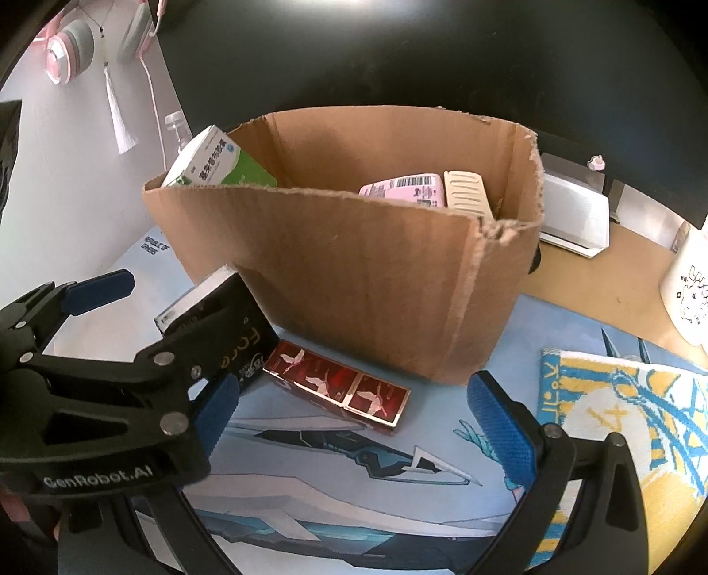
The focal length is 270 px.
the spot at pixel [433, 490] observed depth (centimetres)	10.1
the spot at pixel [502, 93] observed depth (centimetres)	13.6
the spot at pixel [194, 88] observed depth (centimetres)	20.8
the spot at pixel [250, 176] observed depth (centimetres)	17.4
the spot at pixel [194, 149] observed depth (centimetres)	13.5
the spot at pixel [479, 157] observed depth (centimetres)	17.1
